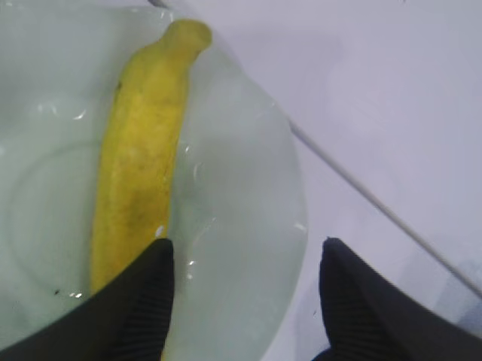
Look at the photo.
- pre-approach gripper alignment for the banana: left by 5.5 cm and up by 1.2 cm
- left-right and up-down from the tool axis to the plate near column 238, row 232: left by 0.5 cm and down by 5.0 cm
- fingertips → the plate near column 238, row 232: 11.6 cm
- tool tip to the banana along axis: 7.6 cm
